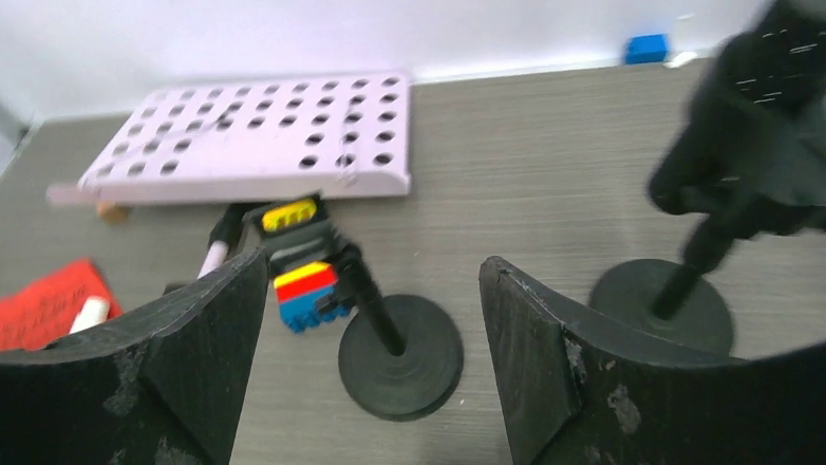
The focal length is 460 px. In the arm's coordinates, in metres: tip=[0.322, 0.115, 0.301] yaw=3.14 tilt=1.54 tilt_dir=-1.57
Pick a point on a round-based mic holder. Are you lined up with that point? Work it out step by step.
Round-based mic holder: at (653, 295)
Going straight down, the gripper lands at: (461, 443)
Error right in the picture ≈ 0.174 m
Error up in the picture ≈ 0.101 m
Picture right, in the arm's axes = (cos(yaw), sin(yaw)) = (cos(3.14), sin(3.14)) = (-1.000, 0.002)
Picture up, in the arm's axes = (-sin(yaw), cos(yaw)) = (-0.002, -1.000)
Move = error right · picture right + error up · picture up = 0.174 · (-1.000, 0.002) + 0.101 · (-0.002, -1.000) = (-0.174, -0.101) m
Target = tip + move = (0.322, 0.115) + (-0.174, -0.101) = (0.148, 0.014) m
Length of the move = √((-0.174)² + (-0.101)²) = 0.201 m
Lined up (within 0.02 m)? 0.201 ≥ 0.02, so no
